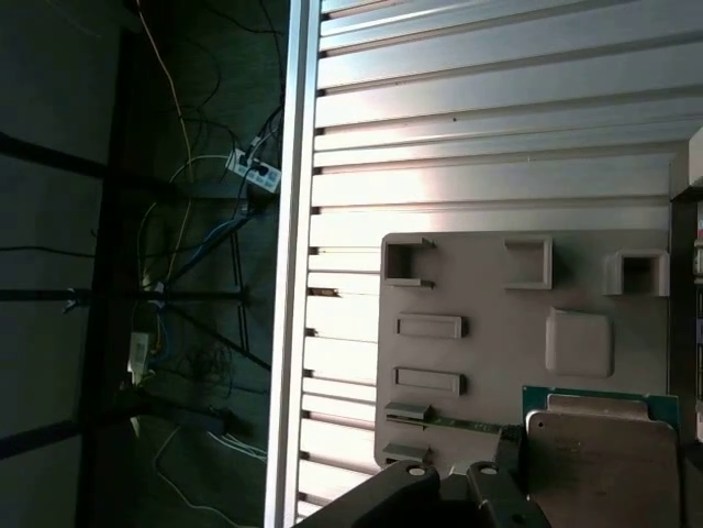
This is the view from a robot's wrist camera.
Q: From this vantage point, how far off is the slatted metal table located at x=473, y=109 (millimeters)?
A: 329 millimeters.
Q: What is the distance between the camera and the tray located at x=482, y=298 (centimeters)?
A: 27.6 centimeters.
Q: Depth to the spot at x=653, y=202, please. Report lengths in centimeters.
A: 27.3 centimeters.
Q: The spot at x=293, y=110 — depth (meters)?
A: 0.373 meters.
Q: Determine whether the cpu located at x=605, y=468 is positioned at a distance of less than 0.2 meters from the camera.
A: Yes.
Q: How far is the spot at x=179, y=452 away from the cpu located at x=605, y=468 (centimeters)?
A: 142.7 centimeters.
